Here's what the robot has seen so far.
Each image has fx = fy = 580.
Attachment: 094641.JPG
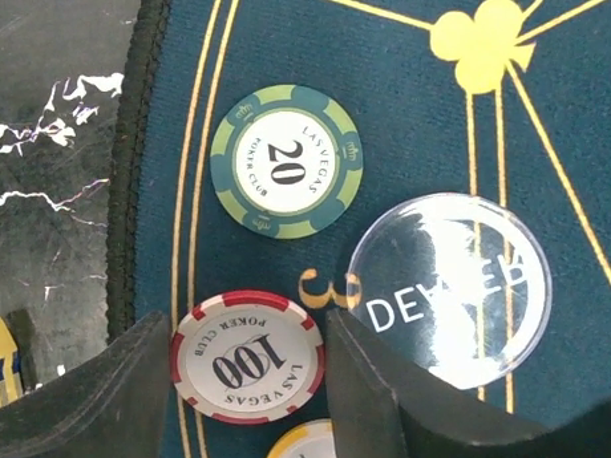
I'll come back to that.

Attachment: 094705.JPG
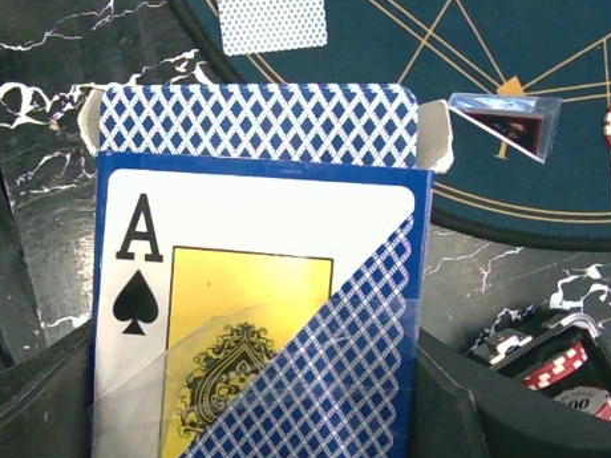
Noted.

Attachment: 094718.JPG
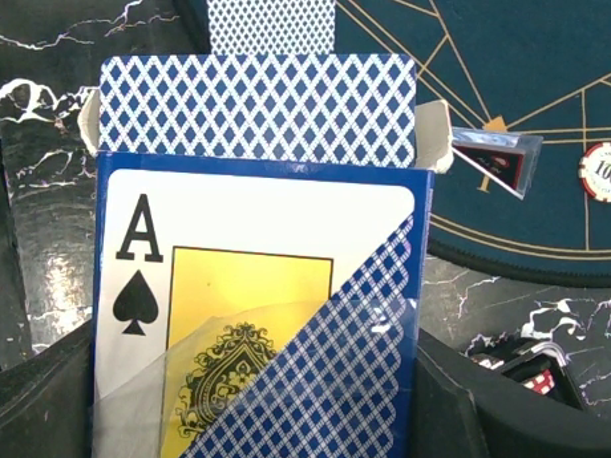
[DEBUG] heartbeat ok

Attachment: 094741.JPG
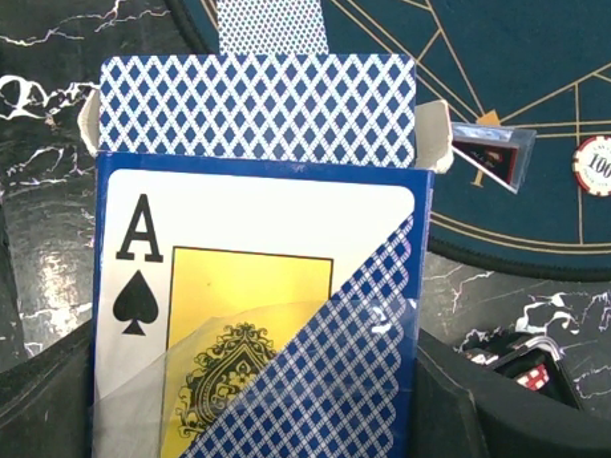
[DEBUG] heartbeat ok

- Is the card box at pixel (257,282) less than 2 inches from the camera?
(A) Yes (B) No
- B
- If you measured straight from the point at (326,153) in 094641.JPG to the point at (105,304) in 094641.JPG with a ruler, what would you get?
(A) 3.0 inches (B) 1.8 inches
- A
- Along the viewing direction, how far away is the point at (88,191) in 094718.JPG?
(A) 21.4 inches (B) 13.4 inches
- B
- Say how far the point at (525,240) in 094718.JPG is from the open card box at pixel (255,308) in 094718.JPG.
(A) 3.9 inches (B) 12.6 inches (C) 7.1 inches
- B
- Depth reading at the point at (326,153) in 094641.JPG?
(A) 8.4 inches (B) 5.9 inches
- B
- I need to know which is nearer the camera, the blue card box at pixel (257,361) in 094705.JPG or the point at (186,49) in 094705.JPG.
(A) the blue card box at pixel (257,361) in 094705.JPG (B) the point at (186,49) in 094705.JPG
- A
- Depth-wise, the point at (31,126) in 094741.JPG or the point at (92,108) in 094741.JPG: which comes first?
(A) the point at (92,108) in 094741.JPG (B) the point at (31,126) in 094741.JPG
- A
